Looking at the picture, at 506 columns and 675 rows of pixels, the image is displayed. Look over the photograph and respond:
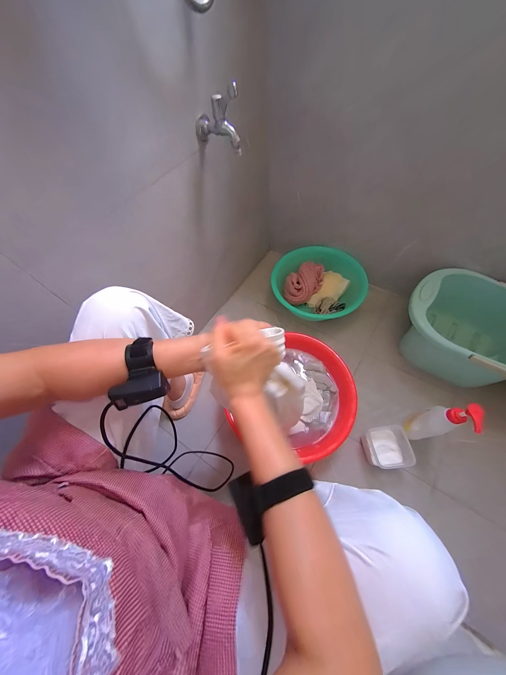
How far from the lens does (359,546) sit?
0.232 metres

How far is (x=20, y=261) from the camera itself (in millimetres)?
374

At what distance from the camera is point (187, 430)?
0.736 metres

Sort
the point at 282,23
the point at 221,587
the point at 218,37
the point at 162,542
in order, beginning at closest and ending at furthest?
the point at 221,587 < the point at 162,542 < the point at 218,37 < the point at 282,23

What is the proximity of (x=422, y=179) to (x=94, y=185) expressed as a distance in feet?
2.949

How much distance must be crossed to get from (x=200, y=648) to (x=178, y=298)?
0.641 metres

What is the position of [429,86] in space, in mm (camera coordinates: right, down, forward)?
(438, -624, 552)

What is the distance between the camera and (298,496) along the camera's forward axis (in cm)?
22.6

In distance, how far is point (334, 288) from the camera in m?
0.924

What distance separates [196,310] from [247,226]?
1.232 ft

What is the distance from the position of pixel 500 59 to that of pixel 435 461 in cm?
95.7

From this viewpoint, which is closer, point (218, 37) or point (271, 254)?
point (218, 37)

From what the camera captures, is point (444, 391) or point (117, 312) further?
point (444, 391)

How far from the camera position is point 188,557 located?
1.004ft

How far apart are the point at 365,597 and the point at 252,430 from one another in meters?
0.178

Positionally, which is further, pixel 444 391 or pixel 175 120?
pixel 444 391

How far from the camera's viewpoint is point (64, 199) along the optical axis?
0.380 metres

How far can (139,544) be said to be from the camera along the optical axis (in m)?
0.276

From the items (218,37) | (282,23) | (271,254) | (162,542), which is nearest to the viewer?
(162,542)

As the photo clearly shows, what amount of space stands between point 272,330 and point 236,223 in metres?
0.586

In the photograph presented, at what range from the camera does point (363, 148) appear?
0.687m

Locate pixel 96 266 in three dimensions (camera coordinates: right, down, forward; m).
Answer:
(-0.335, -0.152, 0.477)

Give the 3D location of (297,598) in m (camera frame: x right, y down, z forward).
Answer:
(0.035, 0.203, 0.173)
